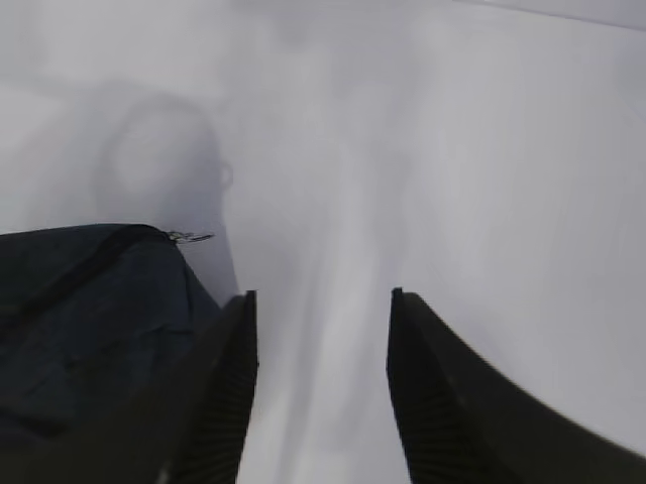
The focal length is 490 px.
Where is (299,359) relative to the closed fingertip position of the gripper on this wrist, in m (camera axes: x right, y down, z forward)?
(-0.018, 0.076, 0.247)

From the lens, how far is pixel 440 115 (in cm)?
40.0

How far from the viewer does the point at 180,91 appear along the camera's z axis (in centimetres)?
41.0

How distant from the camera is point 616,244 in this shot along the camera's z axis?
0.376m

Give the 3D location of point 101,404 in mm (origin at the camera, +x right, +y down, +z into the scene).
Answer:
(-140, 113, 312)

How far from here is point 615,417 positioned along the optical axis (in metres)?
0.353

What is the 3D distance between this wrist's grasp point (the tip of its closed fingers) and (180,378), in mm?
46

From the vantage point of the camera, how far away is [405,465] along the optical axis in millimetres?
353

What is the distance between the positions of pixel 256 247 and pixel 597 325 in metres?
0.259

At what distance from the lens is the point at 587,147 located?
39.1 centimetres

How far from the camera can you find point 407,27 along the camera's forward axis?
16.31 inches

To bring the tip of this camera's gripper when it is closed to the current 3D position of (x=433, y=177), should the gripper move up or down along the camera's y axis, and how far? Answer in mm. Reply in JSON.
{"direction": "up", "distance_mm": 62}

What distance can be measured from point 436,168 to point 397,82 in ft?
0.261

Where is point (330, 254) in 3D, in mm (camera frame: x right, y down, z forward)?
(4, 24, 383)

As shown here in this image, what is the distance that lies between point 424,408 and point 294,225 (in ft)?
0.992

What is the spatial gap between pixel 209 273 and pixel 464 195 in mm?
207

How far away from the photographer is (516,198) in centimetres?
38.5

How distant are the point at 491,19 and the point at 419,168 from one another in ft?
0.466

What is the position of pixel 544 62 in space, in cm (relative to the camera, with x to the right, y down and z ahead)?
(17.8, -13.1, 40.5)

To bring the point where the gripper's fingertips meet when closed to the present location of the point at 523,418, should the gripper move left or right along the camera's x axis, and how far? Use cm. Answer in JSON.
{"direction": "right", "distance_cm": 2.9}

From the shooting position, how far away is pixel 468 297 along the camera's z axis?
1.222 ft
